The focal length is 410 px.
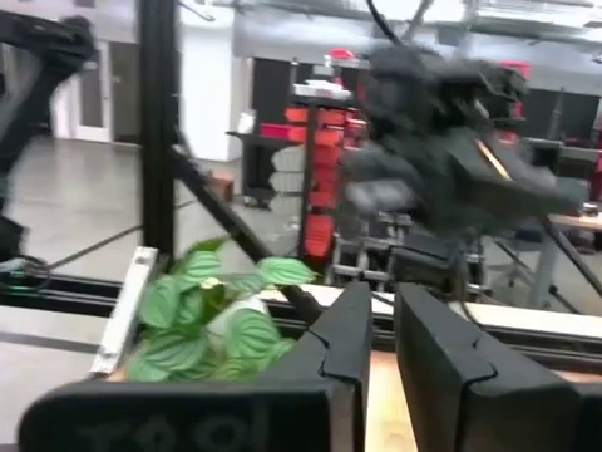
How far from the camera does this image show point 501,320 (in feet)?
1.96

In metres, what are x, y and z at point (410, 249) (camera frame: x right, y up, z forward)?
(0.140, -0.030, 0.499)

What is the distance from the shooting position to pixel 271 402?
3.4 cm

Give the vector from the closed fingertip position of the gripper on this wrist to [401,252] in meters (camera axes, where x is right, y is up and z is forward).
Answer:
(0.109, -0.016, 0.400)

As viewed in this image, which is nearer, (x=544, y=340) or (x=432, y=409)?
(x=432, y=409)

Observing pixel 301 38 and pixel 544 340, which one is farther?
pixel 301 38

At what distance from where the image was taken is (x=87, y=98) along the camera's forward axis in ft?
16.65

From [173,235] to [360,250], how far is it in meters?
1.72

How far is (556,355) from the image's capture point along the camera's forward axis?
0.50 meters

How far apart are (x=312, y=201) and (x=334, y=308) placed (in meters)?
2.55

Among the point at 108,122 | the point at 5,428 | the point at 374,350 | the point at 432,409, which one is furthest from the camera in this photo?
the point at 108,122

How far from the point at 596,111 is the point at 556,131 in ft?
1.54

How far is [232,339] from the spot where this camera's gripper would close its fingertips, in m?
0.34

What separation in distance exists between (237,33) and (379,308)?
15.103 ft

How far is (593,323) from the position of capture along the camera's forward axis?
2.002 feet

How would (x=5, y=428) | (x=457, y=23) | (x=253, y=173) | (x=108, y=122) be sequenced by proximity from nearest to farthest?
(x=5, y=428)
(x=253, y=173)
(x=457, y=23)
(x=108, y=122)

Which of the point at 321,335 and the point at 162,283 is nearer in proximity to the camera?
the point at 321,335

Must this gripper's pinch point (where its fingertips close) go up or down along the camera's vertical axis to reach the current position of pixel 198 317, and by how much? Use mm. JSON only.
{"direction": "down", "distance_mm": 78}

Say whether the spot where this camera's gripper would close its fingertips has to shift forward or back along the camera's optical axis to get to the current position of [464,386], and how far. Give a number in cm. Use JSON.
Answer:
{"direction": "back", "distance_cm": 5.1}

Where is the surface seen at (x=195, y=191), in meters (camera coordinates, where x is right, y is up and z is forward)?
(-0.128, 0.042, 0.507)

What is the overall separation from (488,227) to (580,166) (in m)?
2.11

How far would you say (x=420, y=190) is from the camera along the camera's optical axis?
24.8cm

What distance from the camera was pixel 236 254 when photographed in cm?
48.5

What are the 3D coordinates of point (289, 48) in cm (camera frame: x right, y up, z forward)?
(-11.9, 196.0, 447.4)

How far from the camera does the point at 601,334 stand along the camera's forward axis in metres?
0.57

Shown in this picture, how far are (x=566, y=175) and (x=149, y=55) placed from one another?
208.7 centimetres

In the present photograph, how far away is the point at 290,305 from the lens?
0.56m
